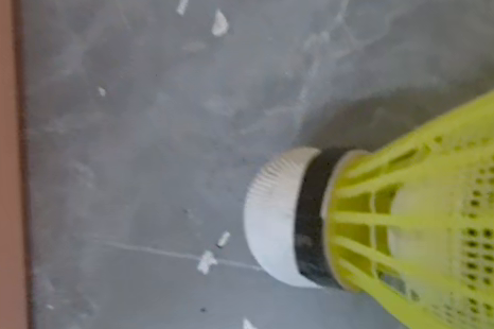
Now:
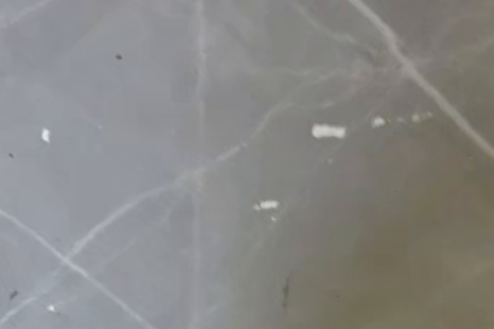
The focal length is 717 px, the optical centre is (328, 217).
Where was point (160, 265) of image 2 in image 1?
out of view
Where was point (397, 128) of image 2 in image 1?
out of view
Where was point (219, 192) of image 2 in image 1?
out of view
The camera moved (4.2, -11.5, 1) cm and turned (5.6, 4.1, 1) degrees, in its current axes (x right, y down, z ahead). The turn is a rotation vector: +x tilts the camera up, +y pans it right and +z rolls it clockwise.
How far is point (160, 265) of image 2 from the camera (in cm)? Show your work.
Same point in image 1: out of view, so can't triangulate
Depth by eye ≈ 13.9 cm
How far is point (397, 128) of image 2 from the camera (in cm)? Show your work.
Same point in image 1: out of view, so can't triangulate
Depth by eye ≈ 13.1 cm
